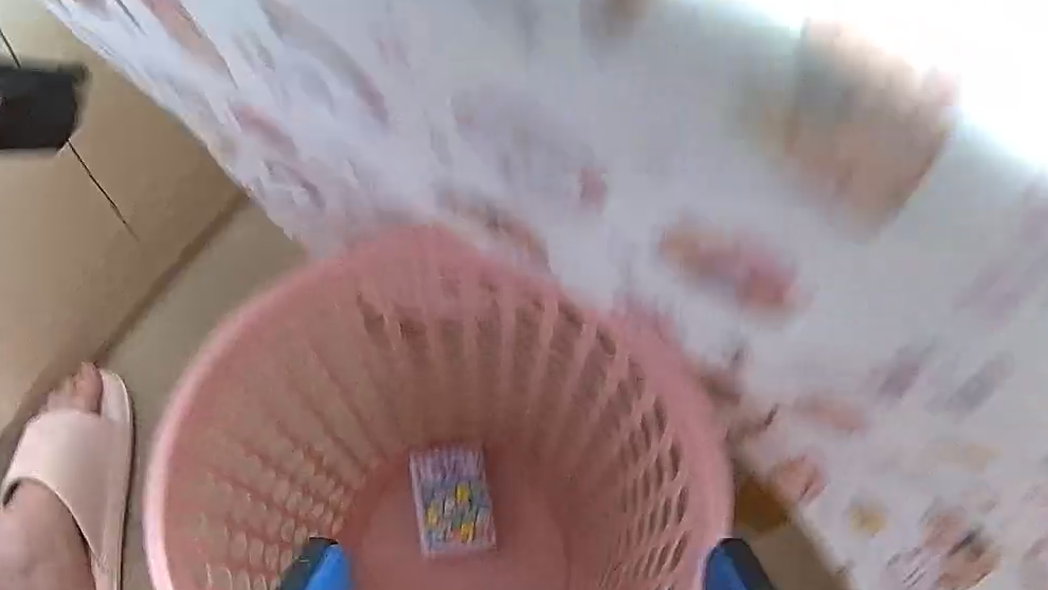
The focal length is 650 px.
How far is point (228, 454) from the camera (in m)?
0.295
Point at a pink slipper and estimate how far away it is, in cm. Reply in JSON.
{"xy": [73, 454], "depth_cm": 40.3}
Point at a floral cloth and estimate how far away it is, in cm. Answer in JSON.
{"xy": [847, 142], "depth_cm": 6.9}
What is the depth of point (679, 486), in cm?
27.5
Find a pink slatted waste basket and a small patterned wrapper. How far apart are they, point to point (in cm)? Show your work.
Pink slatted waste basket: at (233, 428), depth ≈ 29.4 cm
Small patterned wrapper: at (452, 502), depth ≈ 43.8 cm
Offset across the image ≈ 11.0 cm
Depth offset = 43.8 - 29.4 = 14.4 cm
Straight-line distance = sqrt(offset across the image^2 + depth offset^2) = sqrt(11.0^2 + 14.4^2) = 18.1 cm
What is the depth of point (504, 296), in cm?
31.5
